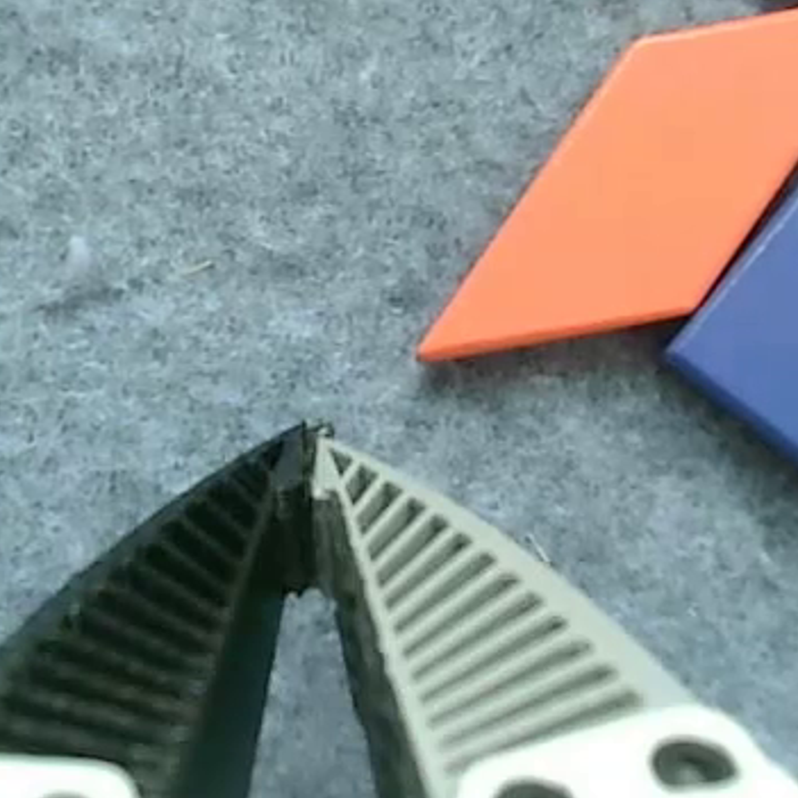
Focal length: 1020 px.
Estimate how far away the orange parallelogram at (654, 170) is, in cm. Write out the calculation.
Actual span ≈ 2.5 cm
Edge pixels: (579, 116), (747, 236)
Span in pixels = sqrt((747 - 579)^2 + (236 - 116)^2) = 206 px
Distance = focal length * actual span / span in pixels = 1020 * 2.5 / 206 = 12.4 cm
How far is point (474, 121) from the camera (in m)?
0.138
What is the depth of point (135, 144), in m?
0.143
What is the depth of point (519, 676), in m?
0.087
